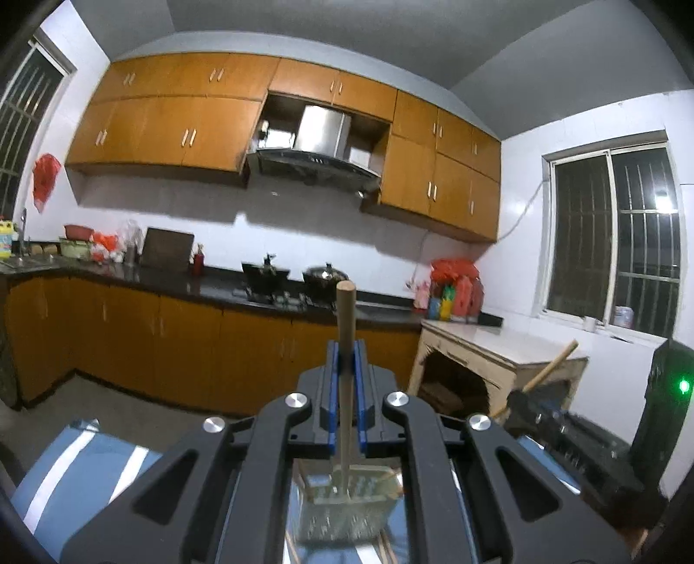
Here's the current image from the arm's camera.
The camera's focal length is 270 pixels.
Q: So how far away from us is the surface at column 308, row 434 in this picture?
A: That's 6 cm.
Q: How far back from the lens is the surface at column 420, row 244?
A: That's 222 cm.
Q: Which of these two is further from the camera: the surface at column 228, row 335, the surface at column 414, row 142?
A: I think the surface at column 414, row 142.
